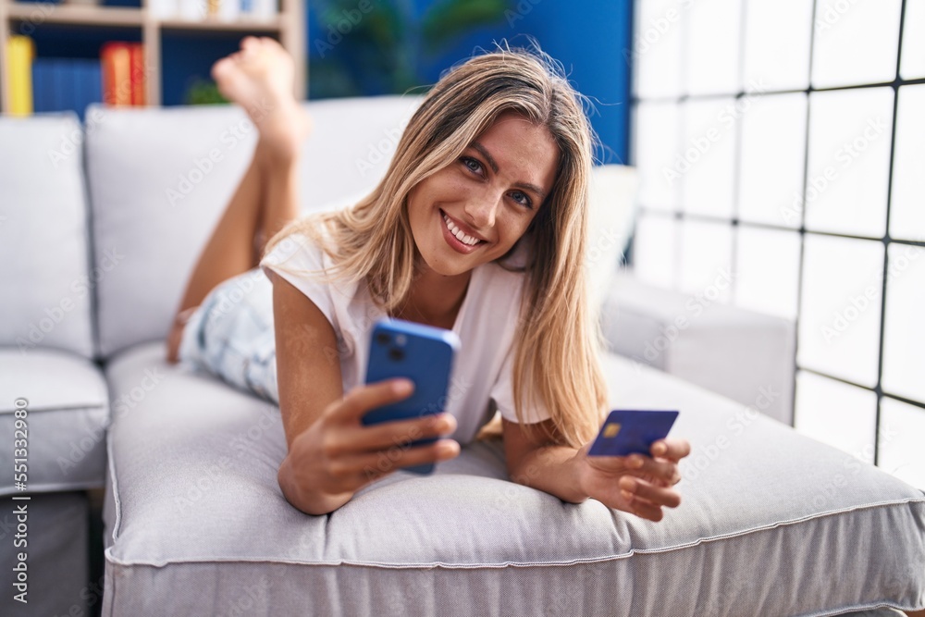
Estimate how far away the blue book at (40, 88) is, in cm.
275.0
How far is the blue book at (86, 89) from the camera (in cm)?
281.8
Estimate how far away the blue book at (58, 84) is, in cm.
278.3
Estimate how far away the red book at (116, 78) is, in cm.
283.2
